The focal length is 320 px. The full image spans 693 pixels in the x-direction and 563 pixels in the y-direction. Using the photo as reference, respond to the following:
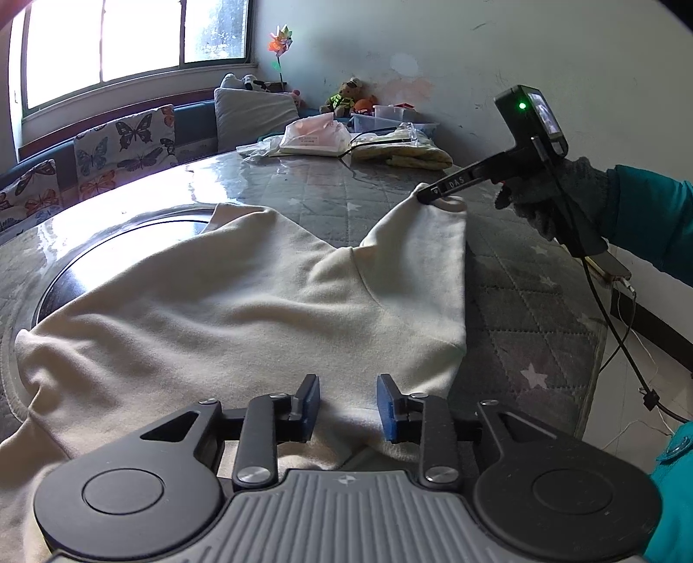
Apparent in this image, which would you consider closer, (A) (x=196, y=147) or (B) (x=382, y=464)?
(B) (x=382, y=464)

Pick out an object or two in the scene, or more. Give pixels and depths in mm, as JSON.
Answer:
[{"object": "cream garment", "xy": [243, 299], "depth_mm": 232}, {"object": "round table", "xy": [529, 303], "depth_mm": 257}]

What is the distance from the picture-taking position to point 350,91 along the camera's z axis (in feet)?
5.885

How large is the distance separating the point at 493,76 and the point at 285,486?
72.77 inches

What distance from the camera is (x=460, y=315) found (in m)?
0.219

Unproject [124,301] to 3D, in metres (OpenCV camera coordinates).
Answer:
(-0.175, -0.002, 0.207)

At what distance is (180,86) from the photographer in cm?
189.7

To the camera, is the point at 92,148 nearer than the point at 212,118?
Yes

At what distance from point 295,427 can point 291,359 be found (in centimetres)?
9.2

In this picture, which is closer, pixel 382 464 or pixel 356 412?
pixel 382 464

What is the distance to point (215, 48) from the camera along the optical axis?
2.000 meters

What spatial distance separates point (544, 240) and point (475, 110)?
146.7cm

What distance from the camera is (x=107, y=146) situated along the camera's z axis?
118.9 cm

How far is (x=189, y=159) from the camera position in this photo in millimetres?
1645

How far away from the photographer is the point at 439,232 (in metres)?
0.323

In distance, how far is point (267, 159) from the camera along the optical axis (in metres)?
0.548

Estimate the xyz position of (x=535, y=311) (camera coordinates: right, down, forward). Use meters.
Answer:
(0.164, 0.007, 0.248)

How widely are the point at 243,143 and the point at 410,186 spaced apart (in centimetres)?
167.4
